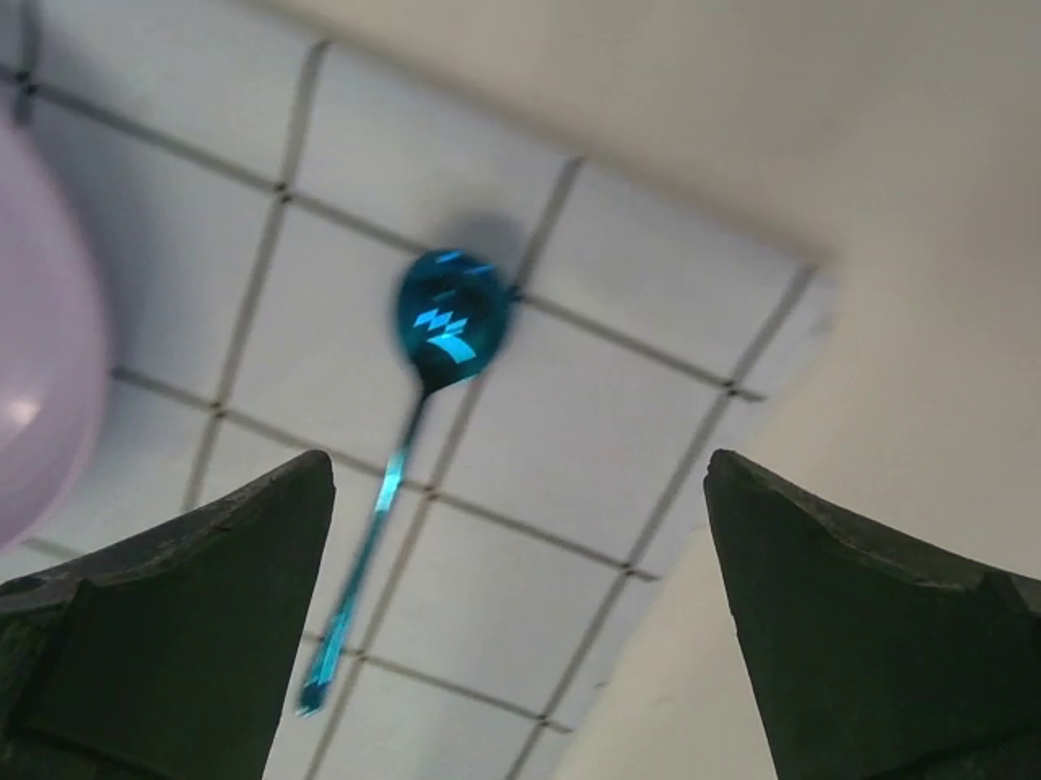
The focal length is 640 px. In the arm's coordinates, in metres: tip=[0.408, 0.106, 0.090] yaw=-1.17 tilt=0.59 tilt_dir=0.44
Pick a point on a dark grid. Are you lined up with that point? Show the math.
Dark grid: at (30, 90)
Going straight down, the gripper lands at: (523, 369)
Error right in the picture ≈ -0.154 m
Error up in the picture ≈ 0.090 m
Picture right, in the arm's axes = (cos(yaw), sin(yaw)) = (cos(-1.17), sin(-1.17)) = (0.390, -0.921)
Picture up, in the arm's axes = (-sin(yaw), cos(yaw)) = (0.921, 0.390)
Move = error right * picture right + error up * picture up = -0.154 * (0.390, -0.921) + 0.090 * (0.921, 0.390) = (0.023, 0.177) m
New position = tip + move = (0.408, 0.106) + (0.023, 0.177) = (0.431, 0.283) m
Distance to move = sqrt(0.023^2 + 0.177^2) = 0.178 m
Lined up (within 0.02 m)? 0.178 >= 0.02, so no
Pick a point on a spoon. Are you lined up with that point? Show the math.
Spoon: at (452, 299)
Going straight down, the gripper lands at: (523, 369)
Error right in the picture ≈ -0.022 m
Error up in the picture ≈ 0.029 m
Picture right, in the arm's axes = (cos(yaw), sin(yaw)) = (cos(-1.17), sin(-1.17)) = (0.390, -0.921)
Picture up, in the arm's axes = (-sin(yaw), cos(yaw)) = (0.921, 0.390)
Move = error right * picture right + error up * picture up = -0.022 * (0.390, -0.921) + 0.029 * (0.921, 0.390) = (0.018, 0.032) m
New position = tip + move = (0.408, 0.106) + (0.018, 0.032) = (0.426, 0.138) m
Distance to move = sqrt(0.018^2 + 0.032^2) = 0.037 m
Lined up (within 0.02 m)? 0.037 >= 0.02, so no
